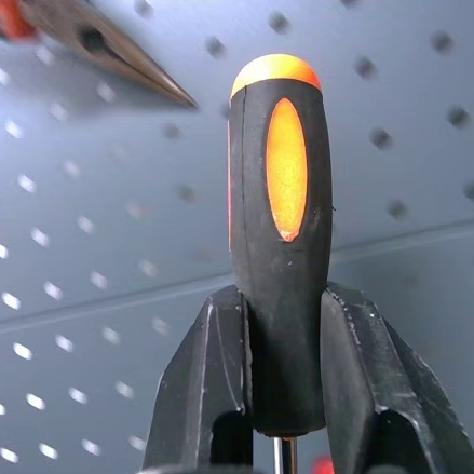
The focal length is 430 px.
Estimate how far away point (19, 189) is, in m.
0.18
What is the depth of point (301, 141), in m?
0.09
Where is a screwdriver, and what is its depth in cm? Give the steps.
Pixel: (283, 216)
Opposite edges: (236, 278), (326, 277)
Apparent size = sqrt((326 - 236)^2 + (278 - 277)^2) = 90 px
True size ≈ 1.9 cm
Depth = focal length * true size / apparent size = 430 * 1.9 / 90 = 9.1 cm
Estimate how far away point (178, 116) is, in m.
0.16
